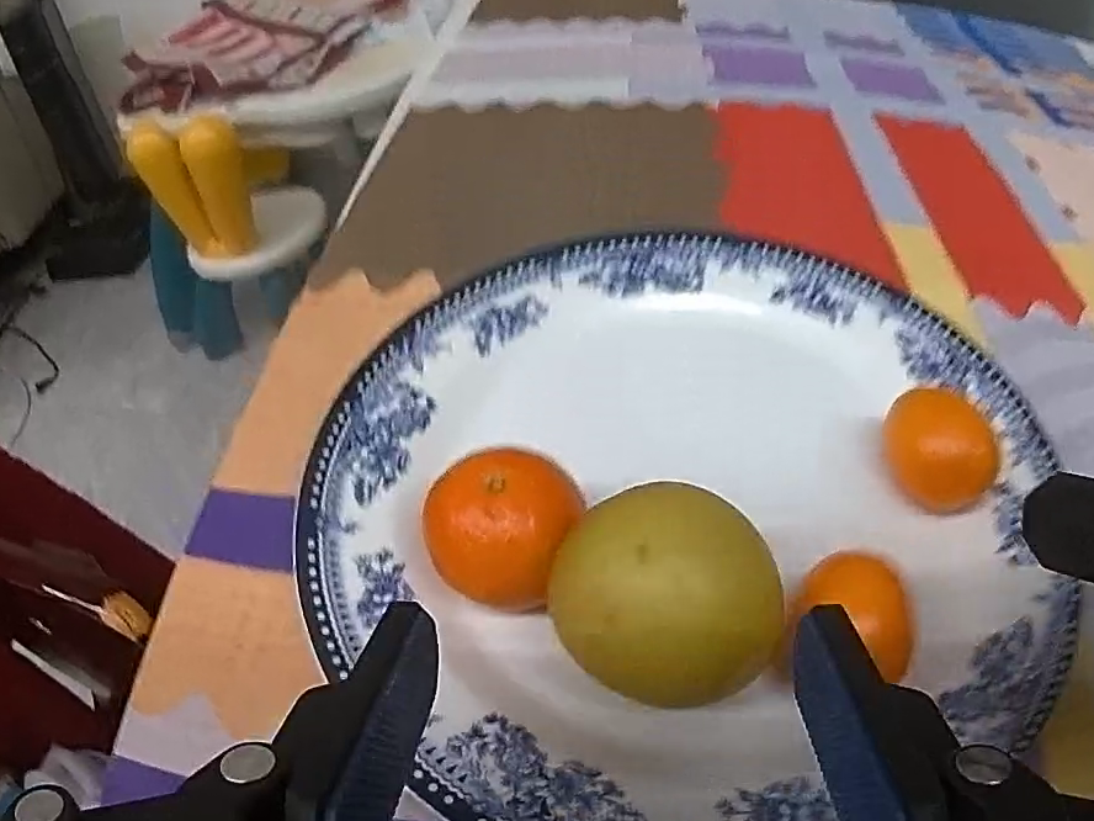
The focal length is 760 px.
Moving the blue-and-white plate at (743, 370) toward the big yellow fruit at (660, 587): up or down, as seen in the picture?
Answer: down
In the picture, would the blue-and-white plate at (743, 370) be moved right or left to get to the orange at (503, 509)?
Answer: left
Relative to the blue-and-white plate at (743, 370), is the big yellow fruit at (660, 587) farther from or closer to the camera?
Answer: closer
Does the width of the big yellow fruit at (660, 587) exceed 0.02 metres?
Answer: Yes.
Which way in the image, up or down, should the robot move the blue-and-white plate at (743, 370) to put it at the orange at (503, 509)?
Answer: down
